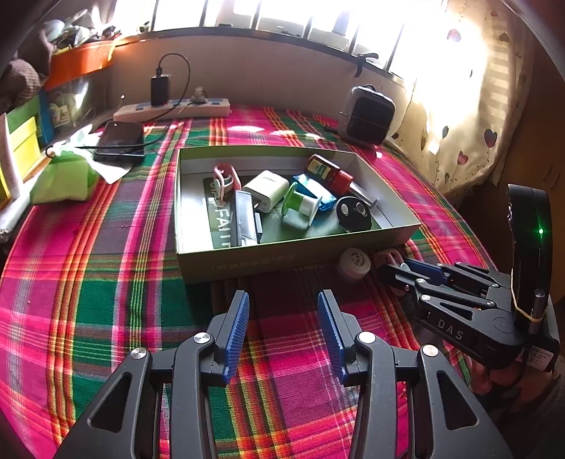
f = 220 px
Measured from the camera, the charger is 0.311 meters away.
Edge to edge, the round beige cap spans 0.026 meters.
